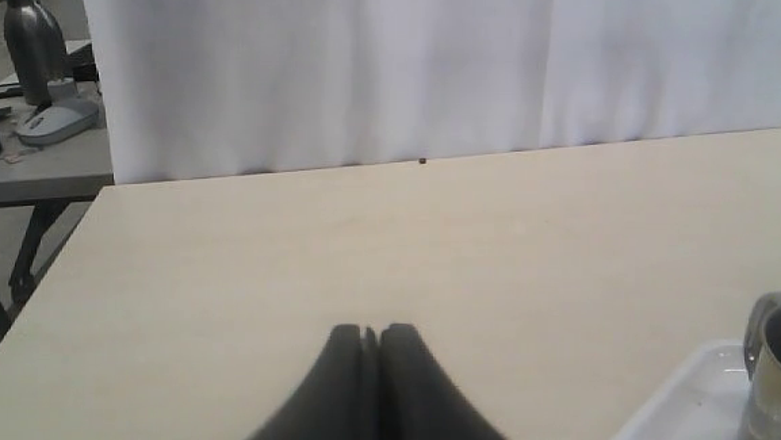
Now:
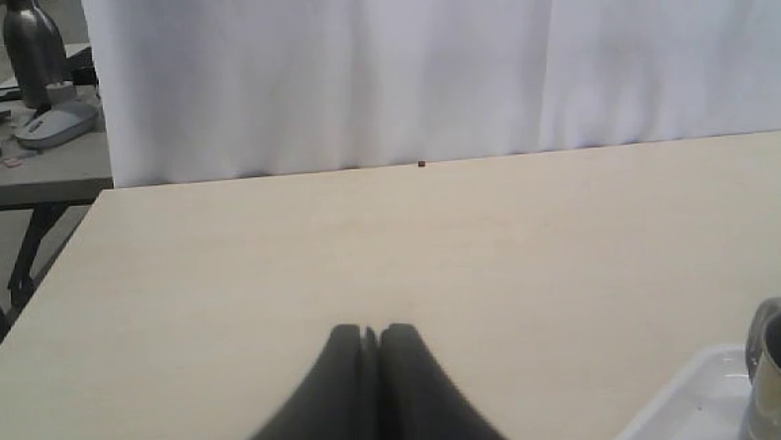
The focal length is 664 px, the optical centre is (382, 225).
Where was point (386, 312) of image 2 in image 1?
[386, 310]
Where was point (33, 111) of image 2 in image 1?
[34, 108]
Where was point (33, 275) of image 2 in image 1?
[33, 272]
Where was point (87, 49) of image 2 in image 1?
[87, 45]
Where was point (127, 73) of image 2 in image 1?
[129, 70]
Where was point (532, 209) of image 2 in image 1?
[533, 206]
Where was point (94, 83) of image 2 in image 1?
[94, 79]
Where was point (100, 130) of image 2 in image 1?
[101, 127]
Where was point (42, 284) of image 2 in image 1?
[43, 282]
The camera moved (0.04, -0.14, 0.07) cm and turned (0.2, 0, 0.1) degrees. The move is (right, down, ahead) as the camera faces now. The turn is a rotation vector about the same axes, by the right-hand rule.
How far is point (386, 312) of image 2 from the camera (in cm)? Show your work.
Same point in image 1: (386, 310)
Lens distortion: small
Without the rotation = (386, 310) rotated by (-0.2, 0, -0.1) degrees = (386, 312)
Shift in x = 386 − 386 = 0 px, too small to triangulate
Depth ≈ 51.0 cm
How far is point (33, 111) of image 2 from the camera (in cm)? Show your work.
Same point in image 1: (34, 108)
Lens distortion: small
Without the rotation = (34, 108) rotated by (-0.2, 0, -0.1) degrees = (34, 111)
Shift in x = 34 − 33 = 1 px, too small to triangulate
Depth ≈ 116.8 cm
